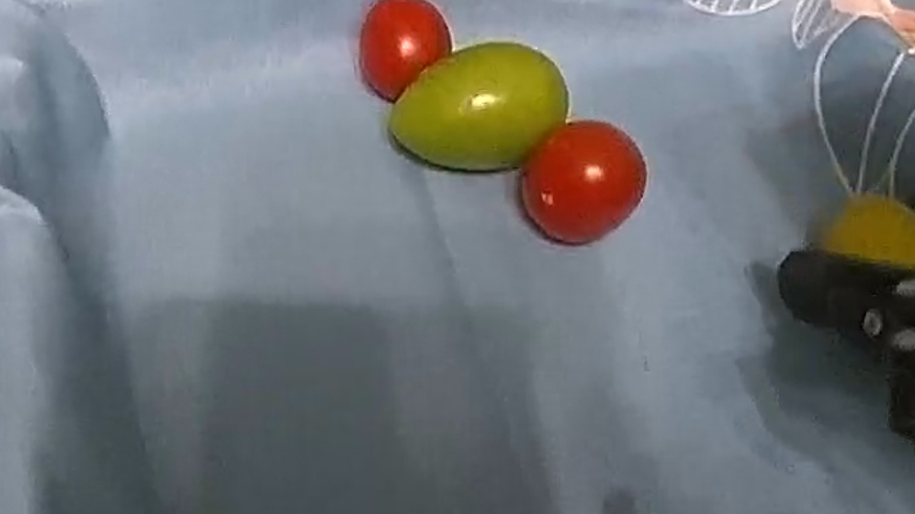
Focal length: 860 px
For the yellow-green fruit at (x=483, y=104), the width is 4 centimetres.
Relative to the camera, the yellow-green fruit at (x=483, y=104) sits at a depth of 21 centimetres.
